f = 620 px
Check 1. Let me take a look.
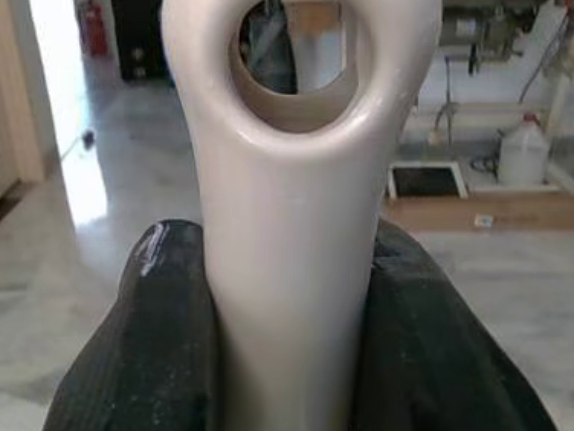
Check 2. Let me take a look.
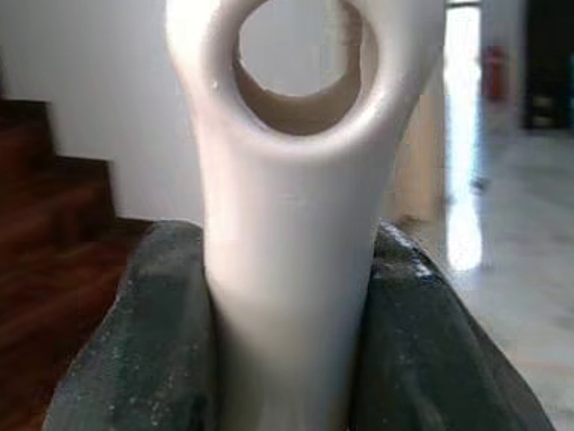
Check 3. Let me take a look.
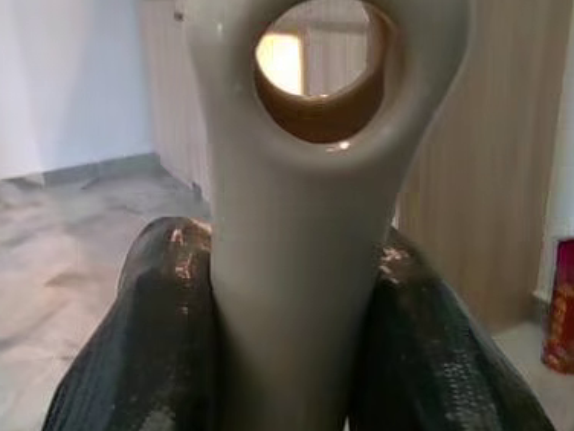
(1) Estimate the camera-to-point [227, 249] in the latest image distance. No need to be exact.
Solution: That's 7 centimetres.
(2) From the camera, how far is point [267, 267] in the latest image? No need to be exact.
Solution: About 7 centimetres from the camera.
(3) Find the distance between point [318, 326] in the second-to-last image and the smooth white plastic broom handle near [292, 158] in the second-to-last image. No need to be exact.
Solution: Looks like 2 centimetres.
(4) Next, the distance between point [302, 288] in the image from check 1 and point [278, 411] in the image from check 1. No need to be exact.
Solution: Around 2 centimetres, point to point.
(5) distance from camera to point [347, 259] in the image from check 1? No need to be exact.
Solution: Roughly 7 centimetres.
